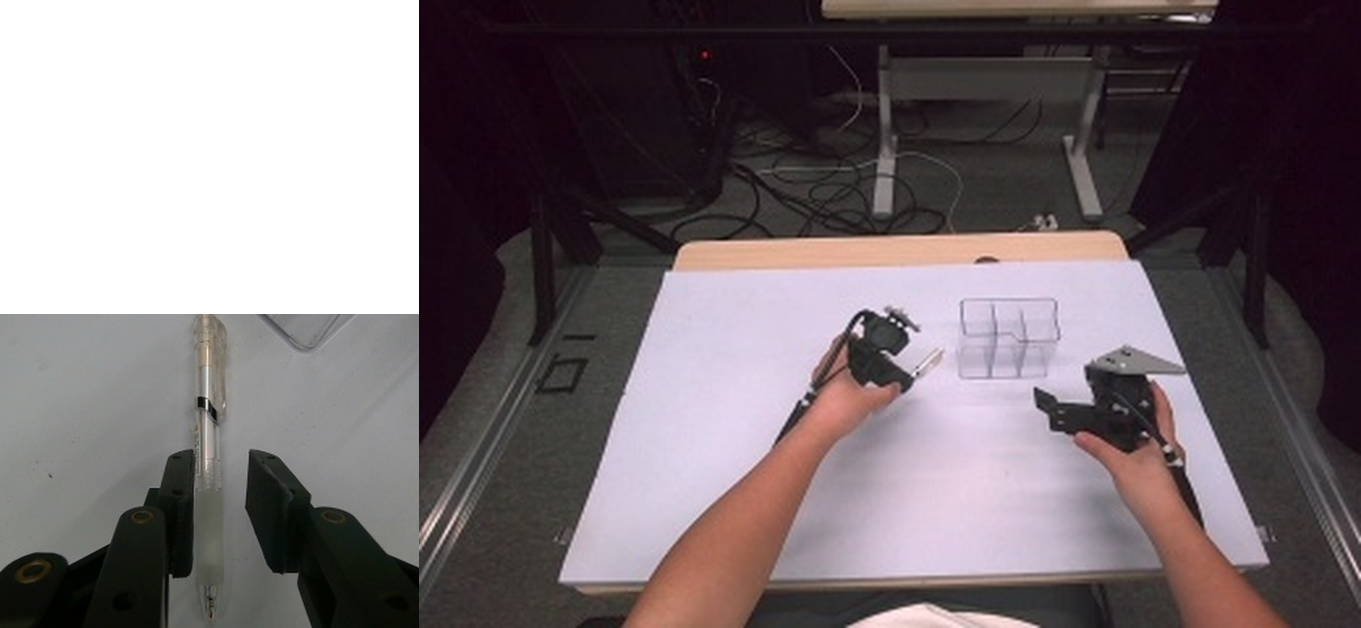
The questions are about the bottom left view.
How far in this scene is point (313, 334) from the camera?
0.15 m

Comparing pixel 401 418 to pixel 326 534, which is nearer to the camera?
pixel 326 534

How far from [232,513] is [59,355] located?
0.376ft

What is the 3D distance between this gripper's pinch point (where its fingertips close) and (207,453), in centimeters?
1.7

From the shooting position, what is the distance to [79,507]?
0.415ft

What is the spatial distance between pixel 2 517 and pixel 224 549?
0.10 m

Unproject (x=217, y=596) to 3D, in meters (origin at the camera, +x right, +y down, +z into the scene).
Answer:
(0.004, 0.054, 0.122)

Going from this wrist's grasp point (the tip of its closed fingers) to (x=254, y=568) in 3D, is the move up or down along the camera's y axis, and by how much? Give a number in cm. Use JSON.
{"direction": "down", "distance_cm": 3.6}

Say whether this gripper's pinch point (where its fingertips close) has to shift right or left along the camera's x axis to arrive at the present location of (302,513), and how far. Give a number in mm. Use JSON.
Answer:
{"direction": "right", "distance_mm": 19}

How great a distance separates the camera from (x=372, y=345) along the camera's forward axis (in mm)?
149

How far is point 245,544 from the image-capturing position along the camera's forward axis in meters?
0.13

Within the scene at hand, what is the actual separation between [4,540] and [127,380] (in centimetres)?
9.2

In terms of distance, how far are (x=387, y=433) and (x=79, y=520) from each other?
15.2 cm

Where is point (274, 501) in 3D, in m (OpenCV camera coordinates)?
(0.019, 0.009, 0.084)

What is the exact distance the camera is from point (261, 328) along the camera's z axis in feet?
0.48

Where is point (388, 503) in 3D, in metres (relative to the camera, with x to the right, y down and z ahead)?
(0.084, 0.015, 0.135)

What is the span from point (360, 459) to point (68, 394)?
144mm

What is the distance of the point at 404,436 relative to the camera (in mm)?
141

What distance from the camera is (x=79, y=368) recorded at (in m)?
0.14

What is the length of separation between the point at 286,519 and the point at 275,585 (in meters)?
0.06

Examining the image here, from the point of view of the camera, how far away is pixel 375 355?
148 mm

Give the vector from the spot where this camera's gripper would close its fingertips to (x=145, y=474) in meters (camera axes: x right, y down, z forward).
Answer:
(-0.036, -0.006, 0.017)

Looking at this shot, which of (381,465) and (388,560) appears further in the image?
(381,465)

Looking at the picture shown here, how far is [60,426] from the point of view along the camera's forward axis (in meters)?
0.13
